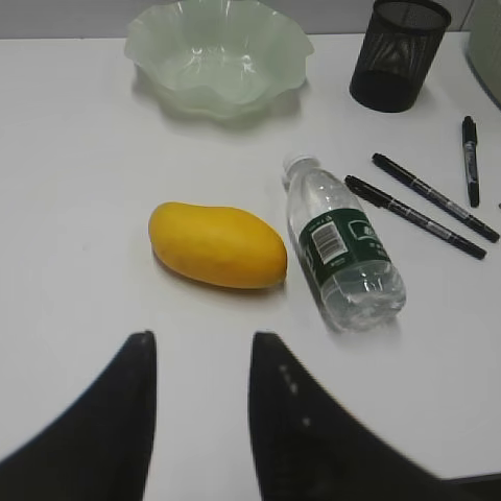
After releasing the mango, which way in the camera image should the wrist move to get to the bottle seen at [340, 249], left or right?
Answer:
Right.
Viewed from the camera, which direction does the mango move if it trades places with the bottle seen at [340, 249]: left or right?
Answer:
Right.
